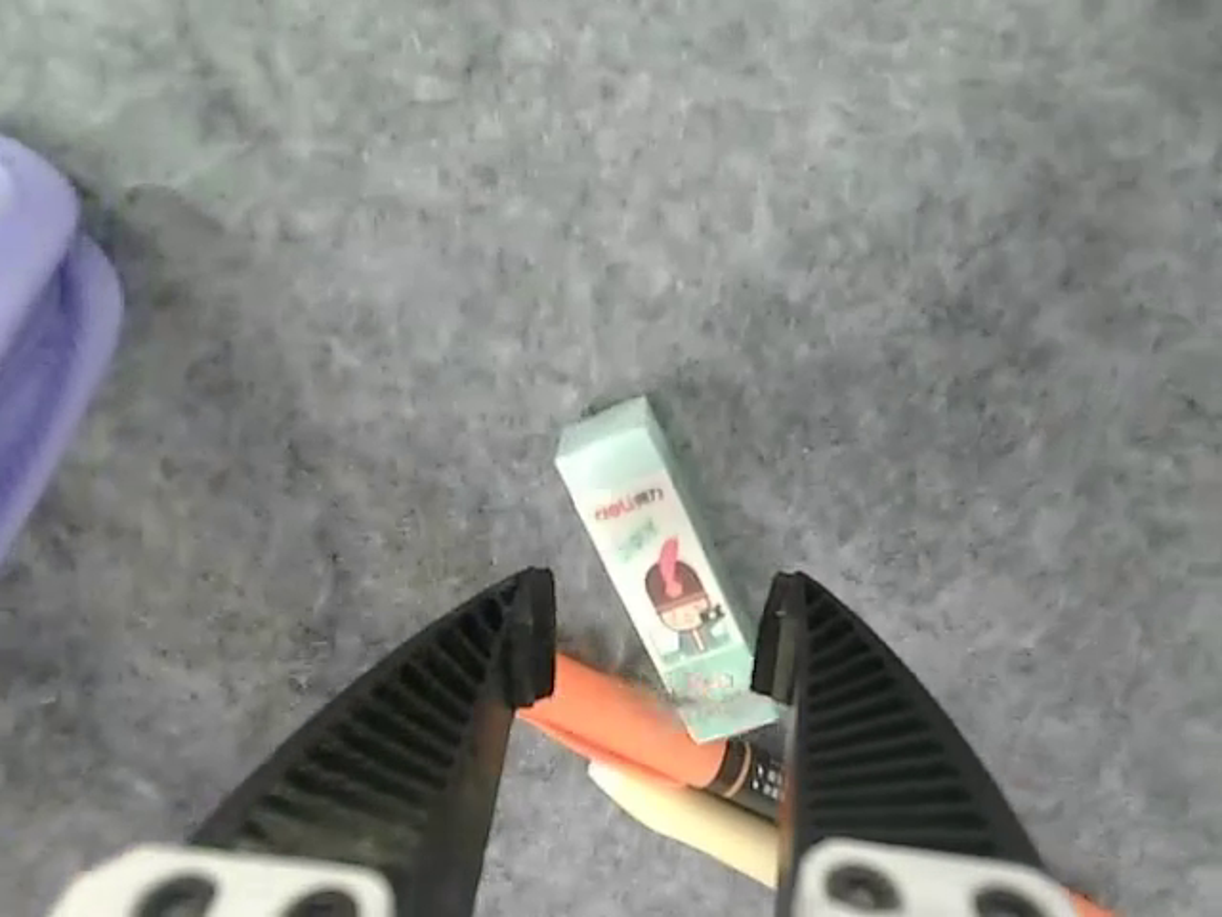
Q: What width must the gripper clear to close on the small mint-green eraser box? Tell me briefly.
A: Measured across, the small mint-green eraser box comes to 1.6 cm.
Q: I need the length of the small mint-green eraser box. Tell me briefly.
A: The object referred to as the small mint-green eraser box is roughly 6.0 cm long.
Q: How far off is the small mint-green eraser box from whoever took this picture? Tell me briefly.
A: In camera coordinates, the small mint-green eraser box has a depth of 13.3 cm.
